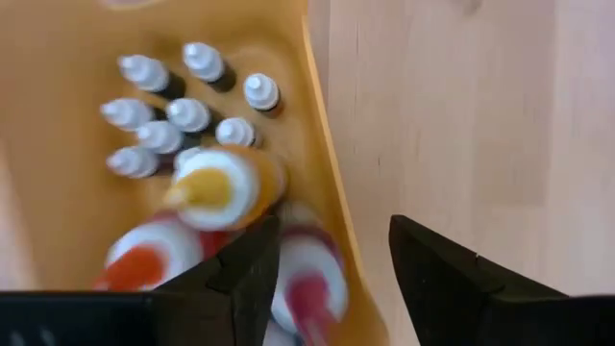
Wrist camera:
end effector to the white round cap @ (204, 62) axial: 3.1 inches.
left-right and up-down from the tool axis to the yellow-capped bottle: Left: 1.5 inches; up: 0.6 inches.
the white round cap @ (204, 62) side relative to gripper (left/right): Left.
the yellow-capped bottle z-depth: 4.3 inches.
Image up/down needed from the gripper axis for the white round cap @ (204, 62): Up.
